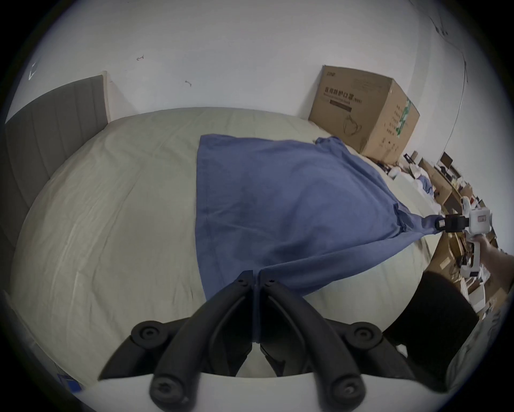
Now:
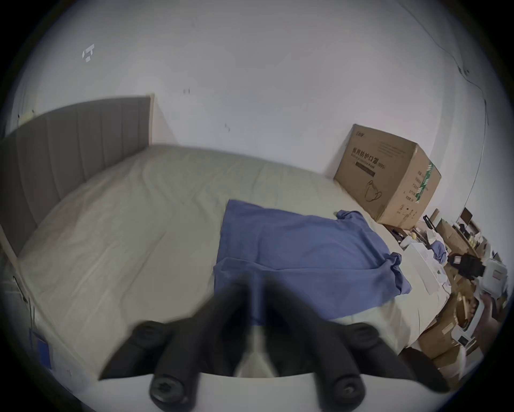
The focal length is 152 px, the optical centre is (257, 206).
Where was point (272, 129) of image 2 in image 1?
[236, 76]
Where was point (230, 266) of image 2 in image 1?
[214, 197]
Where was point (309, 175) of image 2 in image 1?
[282, 117]
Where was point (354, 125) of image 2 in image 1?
[324, 66]
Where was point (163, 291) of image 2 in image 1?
[137, 247]
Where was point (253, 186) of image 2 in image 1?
[225, 127]
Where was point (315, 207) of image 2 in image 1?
[295, 139]
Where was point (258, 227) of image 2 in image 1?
[239, 157]
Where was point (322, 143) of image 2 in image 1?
[292, 85]
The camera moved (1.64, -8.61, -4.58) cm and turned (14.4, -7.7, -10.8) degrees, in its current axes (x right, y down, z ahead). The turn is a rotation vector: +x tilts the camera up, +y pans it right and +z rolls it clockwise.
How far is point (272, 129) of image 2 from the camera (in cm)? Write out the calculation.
Match in image 1: (236, 76)
Lens distortion: too large to triangulate
Depth by eye: about 96.3 cm
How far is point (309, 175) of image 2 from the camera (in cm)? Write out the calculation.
Match in image 1: (282, 117)
Lens distortion: too large to triangulate
Depth by eye: about 99.9 cm
